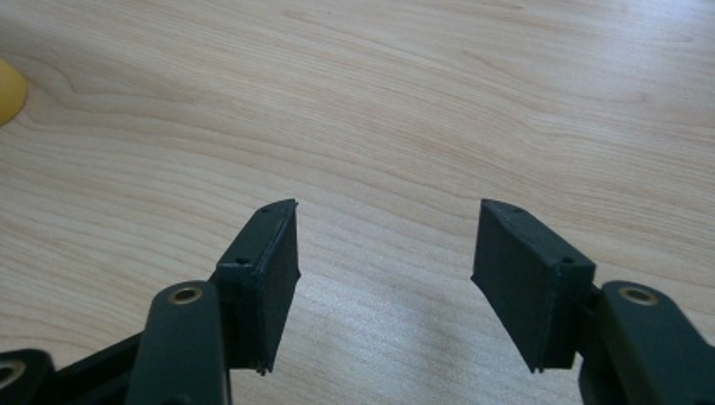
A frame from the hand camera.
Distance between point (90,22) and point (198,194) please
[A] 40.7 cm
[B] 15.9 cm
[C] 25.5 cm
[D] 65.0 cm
B
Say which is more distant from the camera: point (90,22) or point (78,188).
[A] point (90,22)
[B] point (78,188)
A
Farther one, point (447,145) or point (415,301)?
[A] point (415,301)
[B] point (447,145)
B
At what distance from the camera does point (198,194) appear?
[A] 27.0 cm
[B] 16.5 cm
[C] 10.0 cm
B
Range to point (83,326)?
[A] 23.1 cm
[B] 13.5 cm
B
